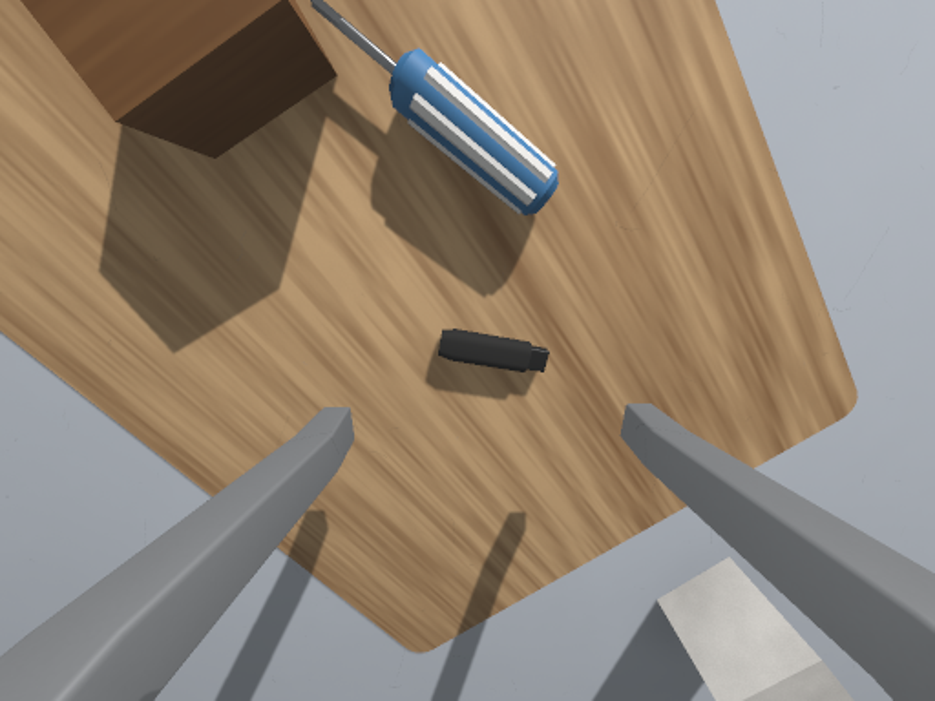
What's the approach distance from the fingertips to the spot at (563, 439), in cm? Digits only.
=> 4.1
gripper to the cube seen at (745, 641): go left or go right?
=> right
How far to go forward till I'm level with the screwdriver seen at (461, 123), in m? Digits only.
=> 0.024
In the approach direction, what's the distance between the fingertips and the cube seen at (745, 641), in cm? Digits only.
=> 0.5
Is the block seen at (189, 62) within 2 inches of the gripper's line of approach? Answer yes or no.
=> no
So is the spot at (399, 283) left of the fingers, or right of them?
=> left
